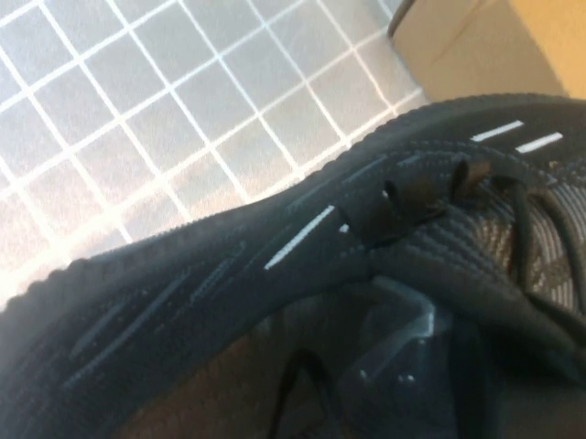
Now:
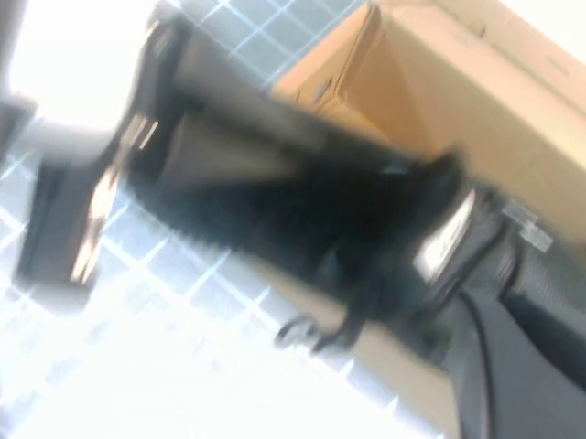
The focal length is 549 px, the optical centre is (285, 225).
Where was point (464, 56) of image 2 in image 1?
out of view
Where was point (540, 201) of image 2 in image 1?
out of view
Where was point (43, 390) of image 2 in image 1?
[180, 199]
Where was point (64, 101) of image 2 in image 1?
out of view
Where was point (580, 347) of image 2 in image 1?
on the gripper
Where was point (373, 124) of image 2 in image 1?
out of view
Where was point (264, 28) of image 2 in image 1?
out of view
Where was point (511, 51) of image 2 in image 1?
out of view
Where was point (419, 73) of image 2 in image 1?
out of view
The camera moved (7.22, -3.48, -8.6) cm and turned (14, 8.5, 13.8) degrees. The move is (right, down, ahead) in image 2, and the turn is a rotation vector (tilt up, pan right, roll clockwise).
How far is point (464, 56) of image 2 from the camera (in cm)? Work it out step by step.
Match in image 1: out of view, so can't triangulate
Estimated depth ≈ 46.4 cm
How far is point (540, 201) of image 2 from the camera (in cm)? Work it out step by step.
Match in image 1: out of view, so can't triangulate
Estimated depth ≈ 47.7 cm
